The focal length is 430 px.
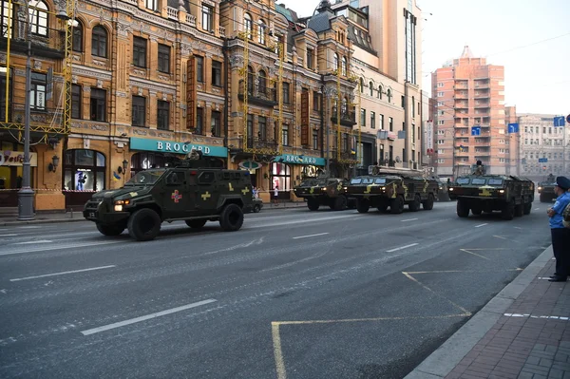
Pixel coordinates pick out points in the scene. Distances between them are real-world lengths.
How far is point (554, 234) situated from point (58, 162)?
23.4m

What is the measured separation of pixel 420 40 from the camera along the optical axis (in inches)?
2405

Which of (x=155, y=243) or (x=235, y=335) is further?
(x=155, y=243)

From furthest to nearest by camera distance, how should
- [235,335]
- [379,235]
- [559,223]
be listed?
1. [379,235]
2. [559,223]
3. [235,335]

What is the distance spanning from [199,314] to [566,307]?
473cm

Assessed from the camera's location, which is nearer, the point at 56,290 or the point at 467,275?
the point at 56,290

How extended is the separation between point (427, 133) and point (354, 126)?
59.1 feet

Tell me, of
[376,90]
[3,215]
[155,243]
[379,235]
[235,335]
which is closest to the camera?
[235,335]

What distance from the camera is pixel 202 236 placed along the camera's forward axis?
506 inches

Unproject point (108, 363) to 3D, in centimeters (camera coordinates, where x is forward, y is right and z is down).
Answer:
(383, -157, 155)

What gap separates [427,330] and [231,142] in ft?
96.3

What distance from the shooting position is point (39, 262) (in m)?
8.39

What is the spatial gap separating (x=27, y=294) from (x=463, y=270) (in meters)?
7.50

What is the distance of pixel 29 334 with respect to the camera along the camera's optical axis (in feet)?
14.7

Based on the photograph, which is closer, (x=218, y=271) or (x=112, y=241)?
(x=218, y=271)

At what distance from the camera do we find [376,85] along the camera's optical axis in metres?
52.2

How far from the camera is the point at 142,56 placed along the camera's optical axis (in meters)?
27.7

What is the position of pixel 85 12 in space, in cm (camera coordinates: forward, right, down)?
(2472, -1145, -1016)

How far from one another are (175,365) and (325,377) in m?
1.33

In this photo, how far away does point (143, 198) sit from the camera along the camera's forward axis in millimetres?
12016

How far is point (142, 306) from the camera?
557 centimetres

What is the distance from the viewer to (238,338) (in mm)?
4516

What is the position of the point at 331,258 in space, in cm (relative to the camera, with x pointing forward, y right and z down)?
(935, 100, 151)
